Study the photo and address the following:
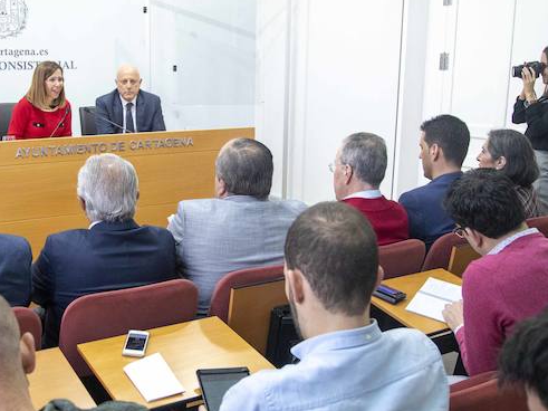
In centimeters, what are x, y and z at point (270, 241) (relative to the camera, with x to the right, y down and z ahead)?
(-2, 15, 271)

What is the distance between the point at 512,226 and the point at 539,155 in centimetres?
232

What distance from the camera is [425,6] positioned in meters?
5.23

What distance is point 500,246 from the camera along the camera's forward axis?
6.96ft

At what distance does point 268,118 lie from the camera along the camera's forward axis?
6801 millimetres

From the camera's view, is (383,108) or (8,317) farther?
(383,108)

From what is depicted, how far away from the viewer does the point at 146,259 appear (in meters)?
2.46

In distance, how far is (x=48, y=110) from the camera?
4535 millimetres

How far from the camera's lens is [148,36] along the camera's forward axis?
19.0 feet

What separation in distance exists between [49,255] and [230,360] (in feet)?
2.71

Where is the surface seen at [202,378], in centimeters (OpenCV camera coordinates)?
(-20, 48, 180)

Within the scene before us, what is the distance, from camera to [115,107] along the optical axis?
499 centimetres

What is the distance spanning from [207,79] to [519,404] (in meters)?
5.01

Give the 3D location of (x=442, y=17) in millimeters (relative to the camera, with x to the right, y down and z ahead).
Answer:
(1252, -1416, 5131)

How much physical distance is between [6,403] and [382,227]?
2202mm

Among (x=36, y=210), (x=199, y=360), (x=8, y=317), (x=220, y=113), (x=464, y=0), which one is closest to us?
(x=8, y=317)

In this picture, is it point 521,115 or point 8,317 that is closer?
point 8,317

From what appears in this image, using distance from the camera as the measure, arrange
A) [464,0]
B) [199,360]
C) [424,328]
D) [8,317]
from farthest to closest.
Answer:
[464,0], [424,328], [199,360], [8,317]

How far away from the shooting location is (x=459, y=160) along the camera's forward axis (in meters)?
3.33

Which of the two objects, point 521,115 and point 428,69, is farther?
point 428,69

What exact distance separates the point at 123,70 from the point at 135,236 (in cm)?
277

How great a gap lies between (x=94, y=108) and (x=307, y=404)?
418cm

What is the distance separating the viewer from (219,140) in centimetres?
474
